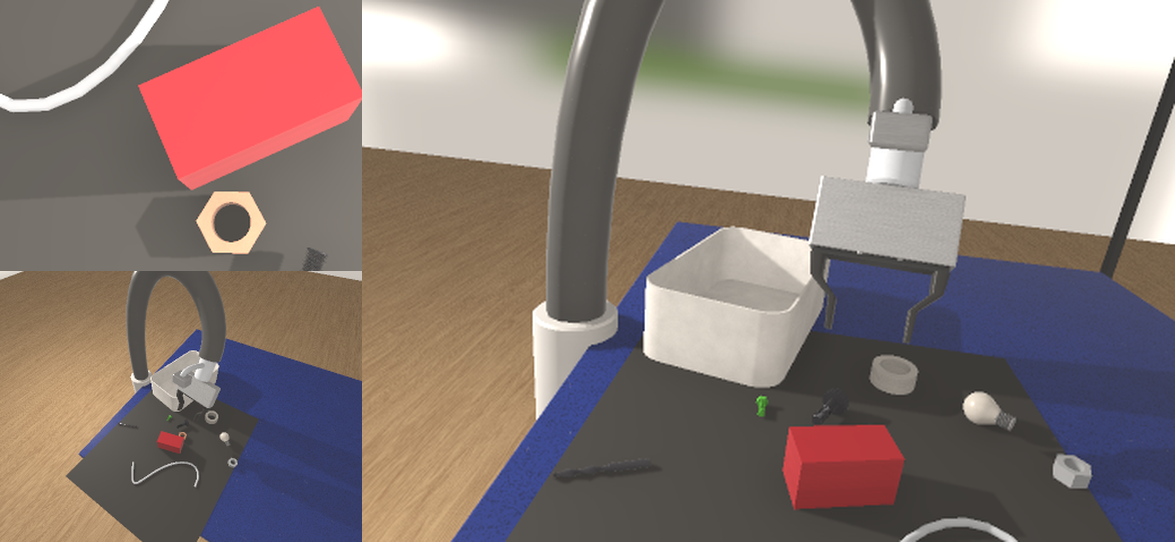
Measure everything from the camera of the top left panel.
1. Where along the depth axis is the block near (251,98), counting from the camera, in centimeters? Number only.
21.4
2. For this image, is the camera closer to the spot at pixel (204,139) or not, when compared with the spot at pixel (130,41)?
Yes.
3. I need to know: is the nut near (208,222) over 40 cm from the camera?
No.
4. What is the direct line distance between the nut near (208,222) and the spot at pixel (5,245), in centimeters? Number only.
9.5
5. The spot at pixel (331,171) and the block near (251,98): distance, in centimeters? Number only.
5.9
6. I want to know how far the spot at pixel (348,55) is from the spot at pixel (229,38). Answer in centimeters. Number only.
5.6
